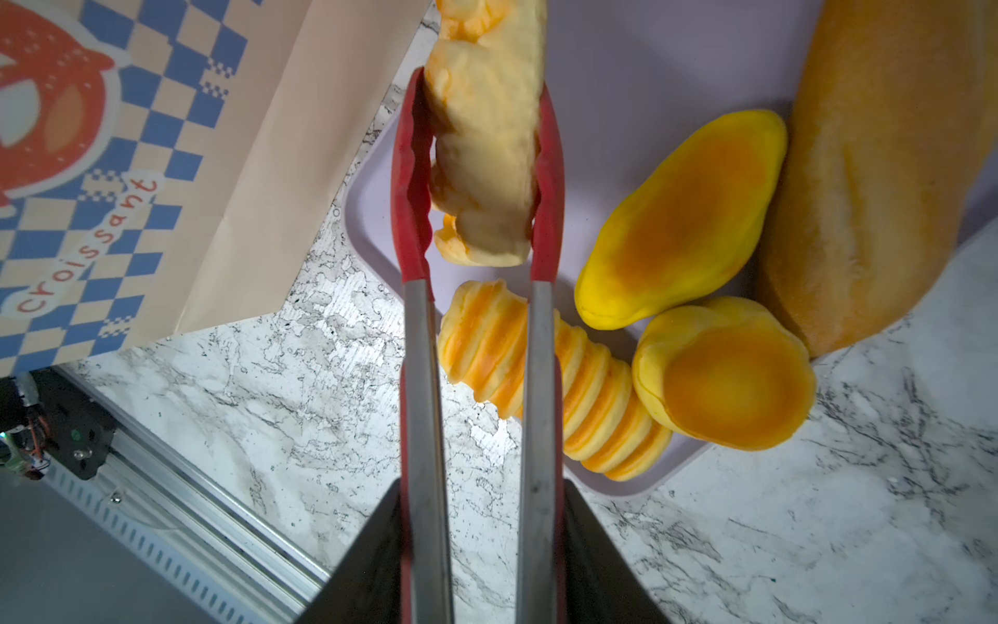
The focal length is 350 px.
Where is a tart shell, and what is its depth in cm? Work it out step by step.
Pixel: (729, 372)
Endpoints: (639, 345), (815, 395)
Size in pixels = √((815 − 639)² + (395 − 345)²) = 183 px
Actual size ≈ 9.1 cm
Depth = focal length × actual size ÷ size in pixels = 350 × 9.1 ÷ 183 = 17.4 cm
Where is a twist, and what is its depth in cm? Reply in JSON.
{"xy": [485, 145], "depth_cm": 10.8}
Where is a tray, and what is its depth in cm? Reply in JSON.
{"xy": [621, 81], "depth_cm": 19.7}
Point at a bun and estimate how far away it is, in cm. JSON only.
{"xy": [681, 221], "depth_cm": 16.7}
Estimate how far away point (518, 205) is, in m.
0.112
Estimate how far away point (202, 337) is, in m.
0.285
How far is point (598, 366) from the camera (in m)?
0.191
